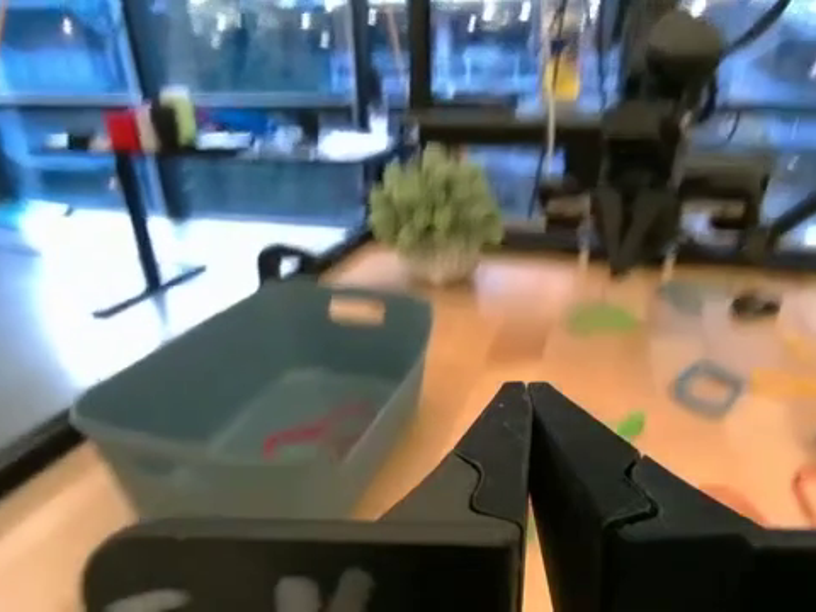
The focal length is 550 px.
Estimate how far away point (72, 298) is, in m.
2.71
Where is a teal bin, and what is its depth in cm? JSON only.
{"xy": [243, 427], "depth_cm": 39.0}
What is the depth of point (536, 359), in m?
0.50
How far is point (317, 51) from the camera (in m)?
2.69
